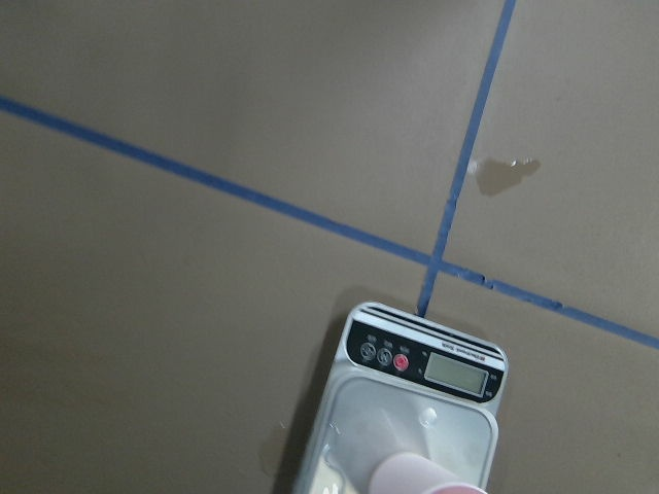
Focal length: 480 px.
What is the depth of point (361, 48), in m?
0.416
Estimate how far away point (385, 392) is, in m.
0.373
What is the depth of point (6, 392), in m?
0.350
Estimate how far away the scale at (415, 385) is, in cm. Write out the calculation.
Actual size ≈ 14.8 cm
Edge pixels: (323, 394), (494, 445)
Apparent size = √((494 − 323)² + (445 − 394)²) = 178 px
Distance = focal length × actual size / apparent size = 480 × 14.8 / 178 = 39.9 cm
